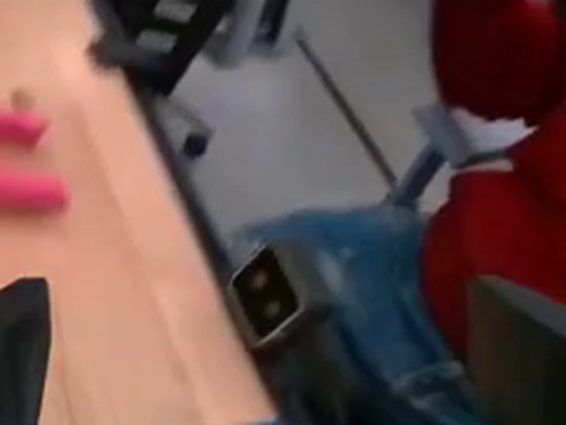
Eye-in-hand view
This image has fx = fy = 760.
Hey, which is nearer the camera, pixel <179, 294> or pixel <337, 142>? Reply in plain English.
Should be pixel <179, 294>.

0.3 m — is pixel <73, 235> closer than that to the camera? Yes or no?
no

How far away from the viewer does pixel <36, 235> sit in m? Reply in plain English.
Looks like 0.377 m.

Which is the closer of the two, pixel <104, 184> or pixel <85, 297>? Reply in plain English.
The nearer one is pixel <85, 297>.

How much distance separates the camera from pixel <292, 395> in m? Reply in plain English.
The camera is 0.404 m from pixel <292, 395>.

If you stretched a string from pixel <104, 184> straight to pixel <73, 235>, how long would it be in m? Reply in plain English.
That's roughly 0.050 m.

How much is the distance from pixel <179, 294> to pixel <85, 297> in m? Reply in plain English.
Straight line: 0.058 m.

